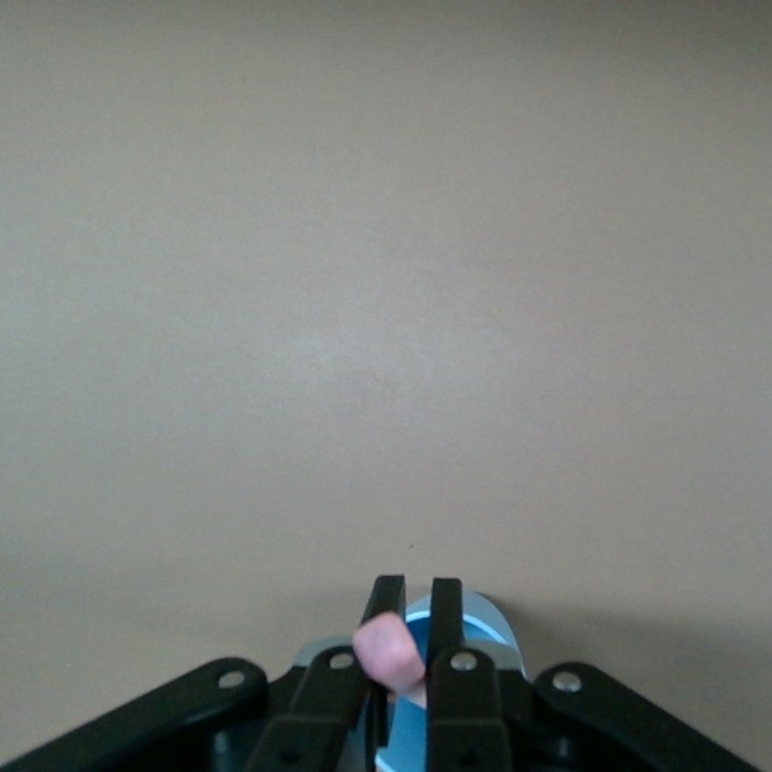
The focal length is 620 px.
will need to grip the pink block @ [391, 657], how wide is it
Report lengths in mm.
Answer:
Just about 11 millimetres.
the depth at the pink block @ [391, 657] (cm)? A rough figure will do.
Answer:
Estimated at 12 centimetres.
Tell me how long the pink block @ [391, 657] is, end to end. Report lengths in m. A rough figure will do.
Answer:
That's around 0.02 metres.
